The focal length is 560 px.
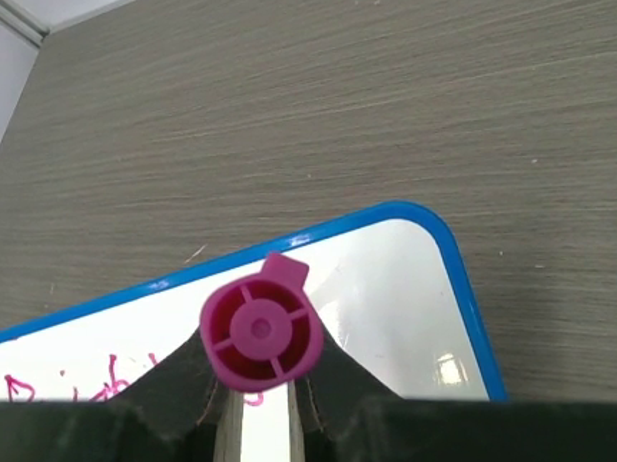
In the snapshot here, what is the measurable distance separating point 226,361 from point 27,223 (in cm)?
59.8

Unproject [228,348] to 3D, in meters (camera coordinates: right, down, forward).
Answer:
(-0.011, 0.017, 0.079)

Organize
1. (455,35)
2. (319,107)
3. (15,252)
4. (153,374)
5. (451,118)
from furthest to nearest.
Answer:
(15,252) → (319,107) → (455,35) → (451,118) → (153,374)

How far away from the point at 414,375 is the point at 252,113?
0.314 meters

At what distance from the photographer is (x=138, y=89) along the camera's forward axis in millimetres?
582

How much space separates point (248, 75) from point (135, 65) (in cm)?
18.5

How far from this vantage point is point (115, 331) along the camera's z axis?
0.800 ft

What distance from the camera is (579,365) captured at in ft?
0.881

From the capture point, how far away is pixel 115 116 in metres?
0.585

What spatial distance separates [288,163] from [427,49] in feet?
0.414

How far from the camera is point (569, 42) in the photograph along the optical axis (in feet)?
1.117

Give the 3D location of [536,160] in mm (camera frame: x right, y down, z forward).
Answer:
(127, -39, 322)

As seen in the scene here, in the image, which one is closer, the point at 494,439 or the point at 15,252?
the point at 494,439

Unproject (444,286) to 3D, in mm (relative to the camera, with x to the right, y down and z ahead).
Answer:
(47, 19, 197)

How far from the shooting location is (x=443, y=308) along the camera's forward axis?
199 millimetres

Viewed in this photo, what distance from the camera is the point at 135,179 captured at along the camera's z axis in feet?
1.708

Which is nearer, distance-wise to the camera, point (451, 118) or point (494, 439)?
point (494, 439)

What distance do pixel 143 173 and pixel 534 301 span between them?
0.363m

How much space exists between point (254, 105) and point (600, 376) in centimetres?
32.5

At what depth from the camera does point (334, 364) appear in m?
0.096

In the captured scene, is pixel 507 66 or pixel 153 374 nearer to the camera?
pixel 153 374

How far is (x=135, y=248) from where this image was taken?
18.90 inches

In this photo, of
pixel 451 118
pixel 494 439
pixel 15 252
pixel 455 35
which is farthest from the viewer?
pixel 15 252
